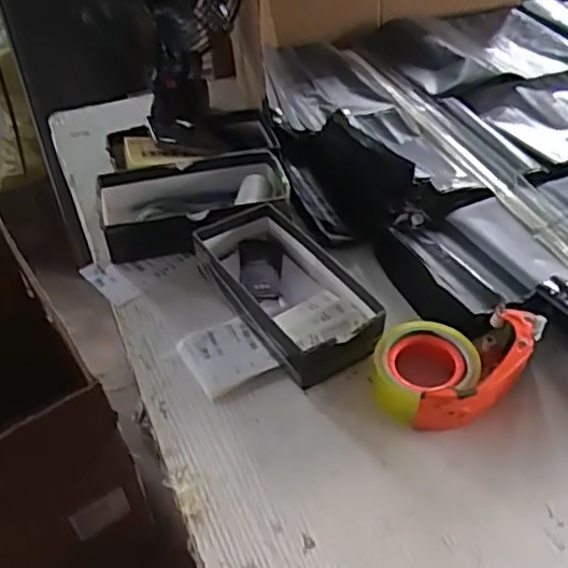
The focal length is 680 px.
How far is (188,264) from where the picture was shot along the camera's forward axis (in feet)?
2.697

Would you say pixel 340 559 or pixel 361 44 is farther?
pixel 361 44

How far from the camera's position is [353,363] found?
67.6 cm

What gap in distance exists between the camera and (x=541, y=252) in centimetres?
75.4

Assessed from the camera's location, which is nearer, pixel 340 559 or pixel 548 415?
pixel 340 559

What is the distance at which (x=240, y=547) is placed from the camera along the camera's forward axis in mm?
552

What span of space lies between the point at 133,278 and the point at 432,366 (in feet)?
1.207

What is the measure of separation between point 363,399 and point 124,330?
0.268 m

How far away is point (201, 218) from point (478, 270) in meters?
0.318

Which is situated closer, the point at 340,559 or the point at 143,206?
the point at 340,559

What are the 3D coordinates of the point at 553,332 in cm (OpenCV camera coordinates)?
(26.4, 4.8, 66.0)

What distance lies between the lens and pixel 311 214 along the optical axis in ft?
2.843

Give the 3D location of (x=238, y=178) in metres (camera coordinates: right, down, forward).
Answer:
(-0.059, -0.137, 0.879)

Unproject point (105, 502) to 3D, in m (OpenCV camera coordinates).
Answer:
(-0.318, 0.392, 1.209)

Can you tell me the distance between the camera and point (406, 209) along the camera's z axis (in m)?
0.797

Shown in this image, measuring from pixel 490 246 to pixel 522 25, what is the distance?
0.601 m

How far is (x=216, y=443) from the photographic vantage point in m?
0.624

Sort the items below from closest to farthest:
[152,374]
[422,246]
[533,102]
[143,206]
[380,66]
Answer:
1. [152,374]
2. [422,246]
3. [143,206]
4. [533,102]
5. [380,66]

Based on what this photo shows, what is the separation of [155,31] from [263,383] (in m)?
0.601

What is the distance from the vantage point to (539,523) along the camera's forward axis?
55.4 cm

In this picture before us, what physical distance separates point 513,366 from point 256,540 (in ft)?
0.899

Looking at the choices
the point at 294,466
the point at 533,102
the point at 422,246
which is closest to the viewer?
the point at 294,466

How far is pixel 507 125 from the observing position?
99.9 cm
